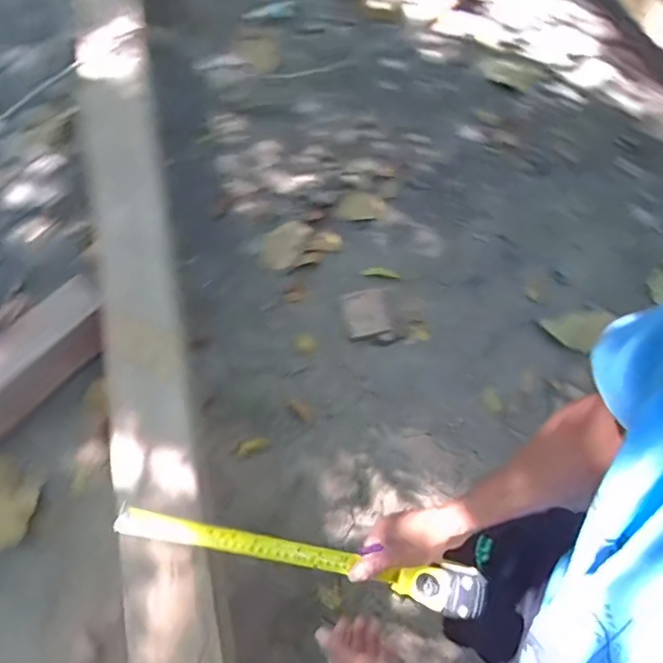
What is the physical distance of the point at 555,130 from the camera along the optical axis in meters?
2.01

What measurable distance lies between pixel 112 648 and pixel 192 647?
366 millimetres

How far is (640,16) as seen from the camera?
207.4 centimetres

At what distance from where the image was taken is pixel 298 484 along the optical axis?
4.685ft

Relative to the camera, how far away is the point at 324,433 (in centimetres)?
145.3

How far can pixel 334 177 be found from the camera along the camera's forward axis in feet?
6.52

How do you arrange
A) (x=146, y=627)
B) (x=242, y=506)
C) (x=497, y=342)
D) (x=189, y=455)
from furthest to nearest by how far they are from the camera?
(x=497, y=342)
(x=242, y=506)
(x=189, y=455)
(x=146, y=627)

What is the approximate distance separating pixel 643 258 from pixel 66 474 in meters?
1.89

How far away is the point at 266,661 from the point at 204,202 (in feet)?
4.75

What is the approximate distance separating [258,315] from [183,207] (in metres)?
0.53

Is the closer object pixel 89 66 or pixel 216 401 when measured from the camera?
pixel 216 401

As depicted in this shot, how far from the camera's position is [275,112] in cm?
214.6

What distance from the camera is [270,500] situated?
141.2 centimetres

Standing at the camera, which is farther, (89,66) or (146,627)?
(89,66)

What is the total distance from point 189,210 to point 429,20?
61.13 inches

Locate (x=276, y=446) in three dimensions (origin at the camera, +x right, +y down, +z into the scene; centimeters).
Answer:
(-15.4, 32.4, 144.8)

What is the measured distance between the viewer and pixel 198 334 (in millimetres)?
1555

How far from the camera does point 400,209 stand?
1864 millimetres

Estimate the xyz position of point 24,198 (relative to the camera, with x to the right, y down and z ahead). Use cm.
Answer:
(-116.3, -50.6, 195.1)

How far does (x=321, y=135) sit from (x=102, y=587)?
1663 mm

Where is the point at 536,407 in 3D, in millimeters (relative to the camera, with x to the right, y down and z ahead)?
(595, 221, 1493)

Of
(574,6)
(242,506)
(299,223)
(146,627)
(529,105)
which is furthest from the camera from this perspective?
(574,6)
